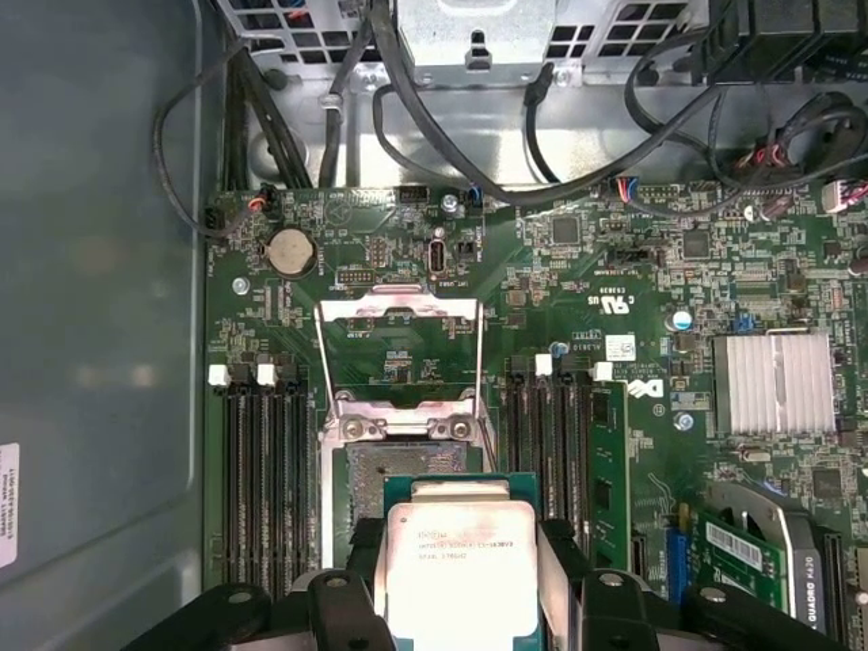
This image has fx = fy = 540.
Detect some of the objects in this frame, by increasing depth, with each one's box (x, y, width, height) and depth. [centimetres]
green RAM module: [587, 382, 45, 189], 21.2 cm
silver heatsink: [713, 332, 122, 103], 22.6 cm
black RAM slot: [575, 384, 16, 171], 22.7 cm
black RAM slot: [270, 391, 19, 207], 23.3 cm
black RAM slot: [506, 373, 23, 99], 23.3 cm
black RAM slot: [222, 387, 21, 195], 23.3 cm
black RAM slot: [247, 389, 16, 196], 23.4 cm
black RAM slot: [258, 389, 21, 205], 23.5 cm
green motherboard: [205, 187, 663, 412], 23.7 cm

